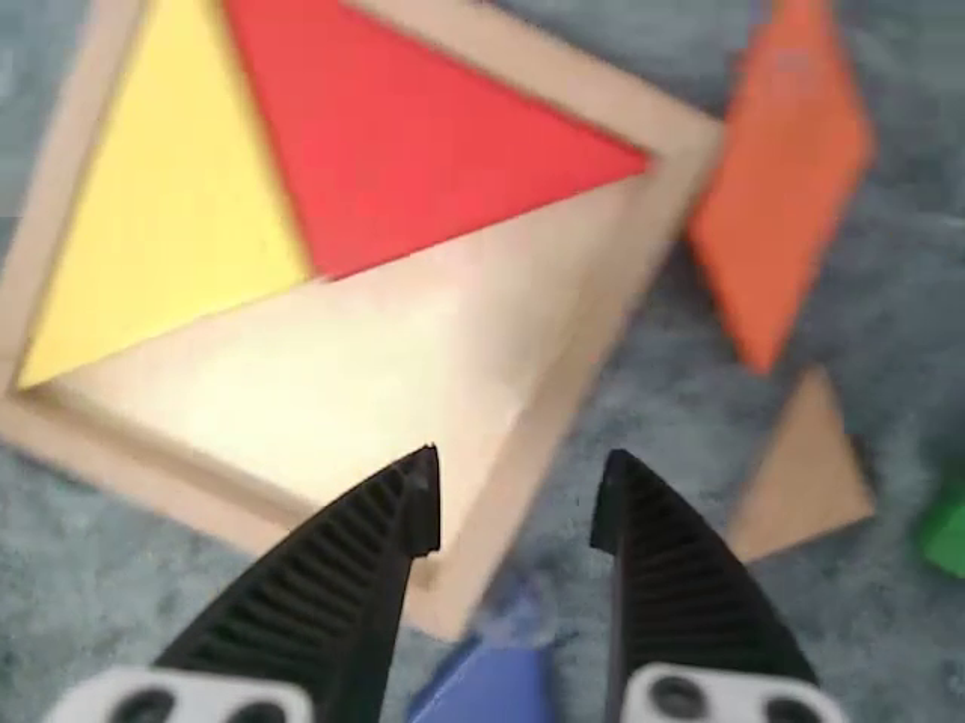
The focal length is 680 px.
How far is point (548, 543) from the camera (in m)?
0.158
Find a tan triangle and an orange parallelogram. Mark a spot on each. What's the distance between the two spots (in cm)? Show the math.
Tan triangle: at (799, 475), depth ≈ 14.7 cm
Orange parallelogram: at (784, 167), depth ≈ 13.4 cm
Gap across the image ≈ 6.3 cm
Depth gap = 14.7 − 13.4 = 1.3 cm
Total distance = √(gap across the image² + depth gap²) = √(6.3² + 1.3²) = 6.4 cm
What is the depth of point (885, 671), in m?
0.156
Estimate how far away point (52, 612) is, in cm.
17.4
